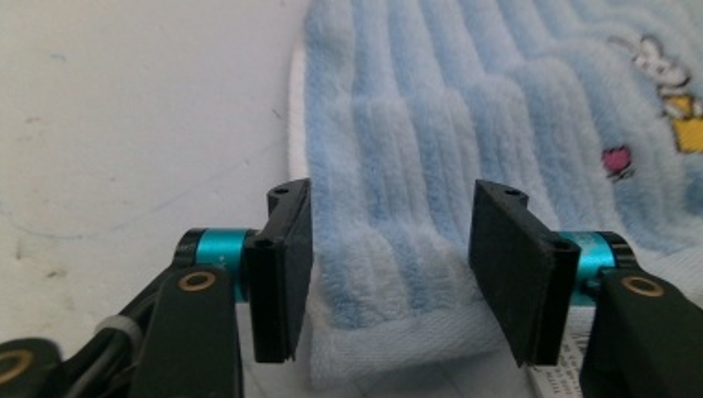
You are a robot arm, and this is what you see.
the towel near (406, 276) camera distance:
0.097 m.
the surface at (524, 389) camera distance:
0.103 m.
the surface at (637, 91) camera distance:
0.160 m.
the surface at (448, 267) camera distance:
0.099 m.
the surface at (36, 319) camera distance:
0.108 m.
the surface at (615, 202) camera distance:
0.121 m.
